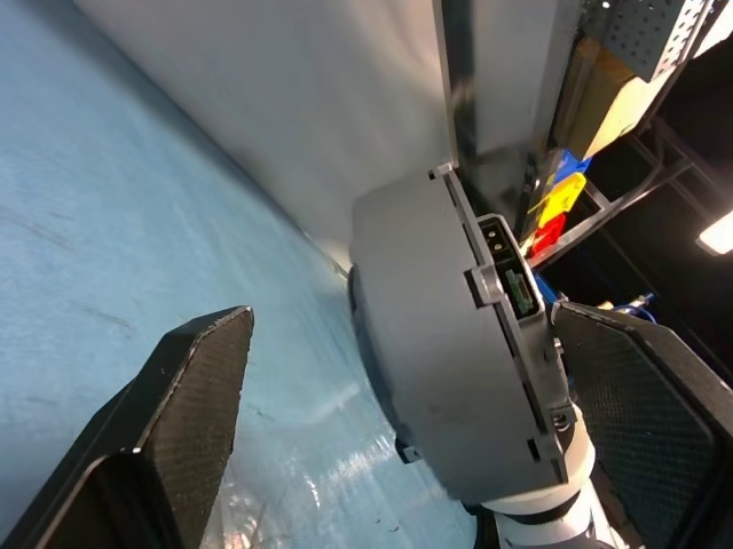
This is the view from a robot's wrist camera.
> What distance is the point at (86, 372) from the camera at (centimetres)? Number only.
17.6
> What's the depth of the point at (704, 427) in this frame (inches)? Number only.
2.4
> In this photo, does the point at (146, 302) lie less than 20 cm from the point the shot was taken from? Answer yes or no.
no
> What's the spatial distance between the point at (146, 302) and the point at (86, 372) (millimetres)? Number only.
72
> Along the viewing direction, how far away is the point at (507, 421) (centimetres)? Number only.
9.3
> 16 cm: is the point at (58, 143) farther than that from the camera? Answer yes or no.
yes
